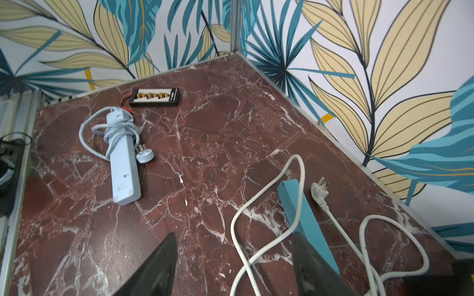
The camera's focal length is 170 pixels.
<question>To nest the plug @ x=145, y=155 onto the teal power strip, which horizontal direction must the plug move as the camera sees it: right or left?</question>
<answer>right</answer>
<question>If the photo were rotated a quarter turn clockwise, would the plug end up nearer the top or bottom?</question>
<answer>top</answer>
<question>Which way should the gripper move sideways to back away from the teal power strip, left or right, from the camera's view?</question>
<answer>left</answer>
